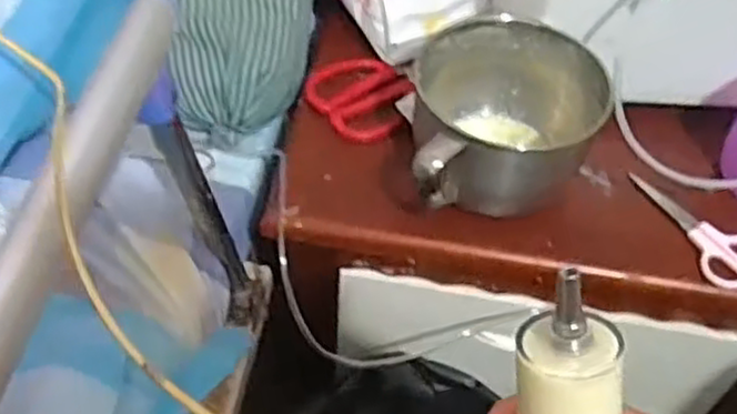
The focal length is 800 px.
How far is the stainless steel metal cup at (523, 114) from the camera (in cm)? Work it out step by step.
Endpoints: (504, 15), (504, 218)
True size ~ 15.3 cm
Apparent size = 218 - 15 = 203 px
Depth = focal length * true size / apparent size = 800 * 15.3 / 203 = 60.3 cm
